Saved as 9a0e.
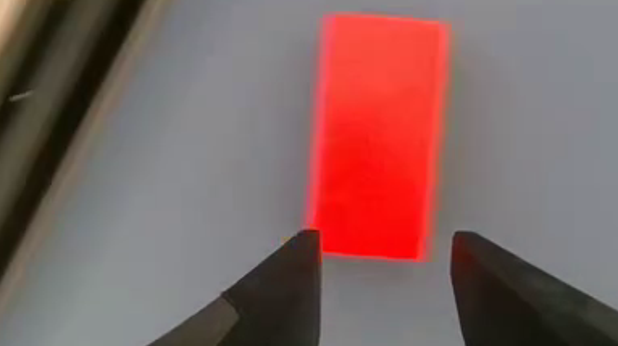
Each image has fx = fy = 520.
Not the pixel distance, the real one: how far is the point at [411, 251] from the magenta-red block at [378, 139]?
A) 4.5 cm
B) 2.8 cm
B
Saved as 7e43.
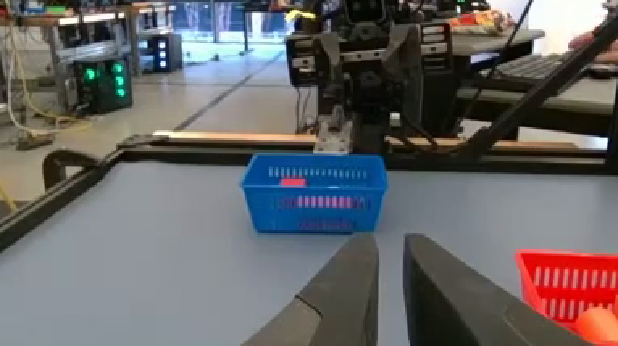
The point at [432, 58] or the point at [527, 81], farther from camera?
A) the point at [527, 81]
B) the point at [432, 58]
A
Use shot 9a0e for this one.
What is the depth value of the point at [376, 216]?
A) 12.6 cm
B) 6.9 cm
A
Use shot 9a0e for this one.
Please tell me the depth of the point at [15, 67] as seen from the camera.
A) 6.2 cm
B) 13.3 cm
B
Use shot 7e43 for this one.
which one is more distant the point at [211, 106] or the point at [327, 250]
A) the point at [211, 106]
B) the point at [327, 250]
A
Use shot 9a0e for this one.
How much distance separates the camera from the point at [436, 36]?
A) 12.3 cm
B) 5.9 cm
A
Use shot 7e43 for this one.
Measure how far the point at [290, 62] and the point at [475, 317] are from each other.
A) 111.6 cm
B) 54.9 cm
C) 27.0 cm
B
